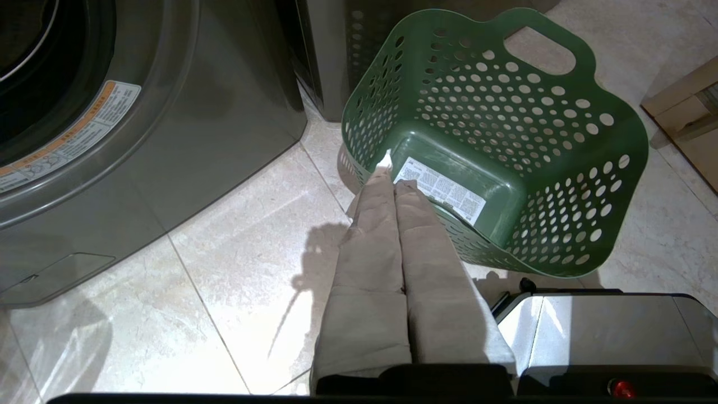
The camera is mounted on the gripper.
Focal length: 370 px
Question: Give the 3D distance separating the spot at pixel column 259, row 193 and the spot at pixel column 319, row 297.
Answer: Around 9.8 inches.

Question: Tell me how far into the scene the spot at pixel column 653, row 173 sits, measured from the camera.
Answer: Around 30.6 inches.

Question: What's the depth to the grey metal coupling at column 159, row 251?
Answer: Not in view.

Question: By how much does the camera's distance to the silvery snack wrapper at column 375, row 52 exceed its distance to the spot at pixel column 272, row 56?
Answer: Not in view.

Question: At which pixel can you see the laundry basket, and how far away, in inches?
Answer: column 493, row 139, 27.7 inches

